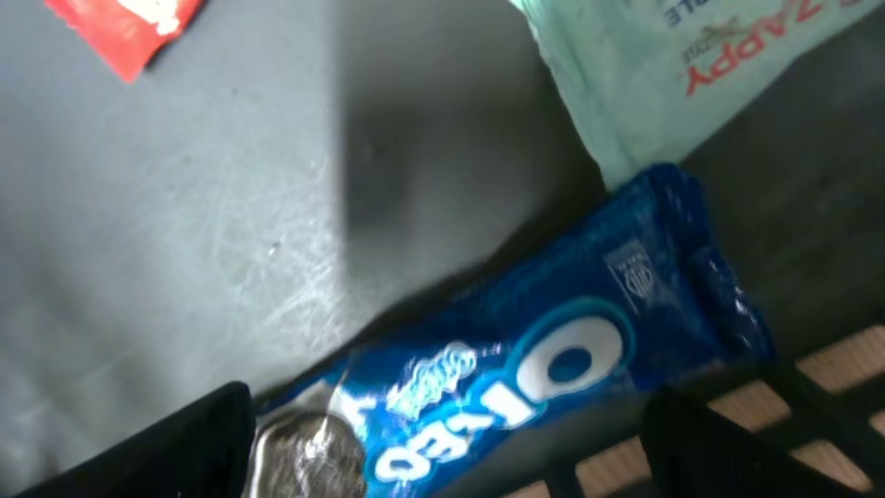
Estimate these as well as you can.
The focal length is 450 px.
The jaws are nearer to one of the pale green soft packet and the blue Oreo pack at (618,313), namely the blue Oreo pack.
